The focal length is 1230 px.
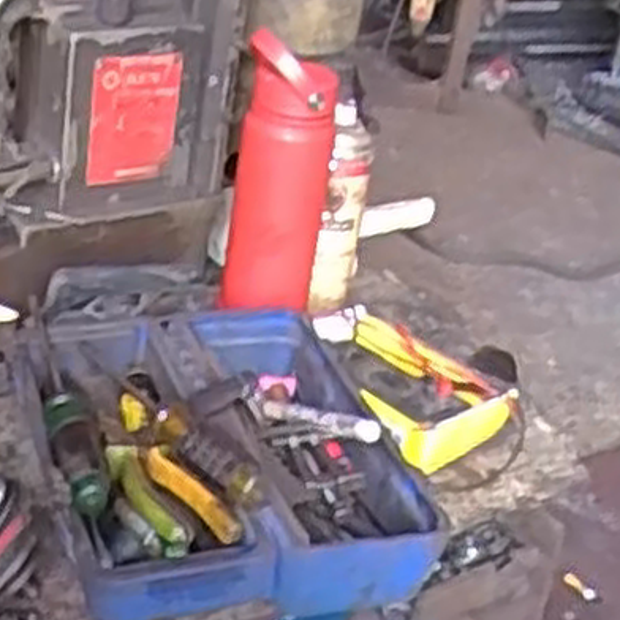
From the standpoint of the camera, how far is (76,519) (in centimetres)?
73.1

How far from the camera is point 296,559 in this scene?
761mm

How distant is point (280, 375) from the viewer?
100.9 centimetres

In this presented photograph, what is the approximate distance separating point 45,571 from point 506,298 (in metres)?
1.305

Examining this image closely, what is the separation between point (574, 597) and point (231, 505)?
687mm

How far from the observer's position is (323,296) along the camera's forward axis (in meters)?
1.142

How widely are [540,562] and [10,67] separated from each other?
22.16 inches

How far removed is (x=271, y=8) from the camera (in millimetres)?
1112

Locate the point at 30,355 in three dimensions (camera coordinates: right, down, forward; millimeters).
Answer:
(-203, 33, 886)

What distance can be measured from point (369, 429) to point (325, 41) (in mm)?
447

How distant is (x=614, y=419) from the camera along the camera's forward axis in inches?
66.97

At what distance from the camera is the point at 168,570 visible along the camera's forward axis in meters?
0.729

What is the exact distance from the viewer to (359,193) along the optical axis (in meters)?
1.111

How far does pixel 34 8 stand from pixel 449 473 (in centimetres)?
50.4

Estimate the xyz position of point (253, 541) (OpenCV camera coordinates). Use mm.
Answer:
(-35, 142, 760)

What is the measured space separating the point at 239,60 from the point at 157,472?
448 millimetres

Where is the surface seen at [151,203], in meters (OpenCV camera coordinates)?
(-0.143, -0.096, 1.092)

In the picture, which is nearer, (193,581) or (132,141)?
(193,581)

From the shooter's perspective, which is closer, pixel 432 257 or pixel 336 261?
pixel 336 261

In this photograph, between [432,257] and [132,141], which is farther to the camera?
[432,257]

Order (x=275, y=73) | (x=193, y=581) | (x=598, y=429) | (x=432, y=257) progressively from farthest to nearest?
(x=432, y=257), (x=598, y=429), (x=275, y=73), (x=193, y=581)

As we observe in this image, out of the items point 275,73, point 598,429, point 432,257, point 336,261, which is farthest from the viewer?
point 432,257

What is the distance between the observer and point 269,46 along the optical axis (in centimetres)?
98.8
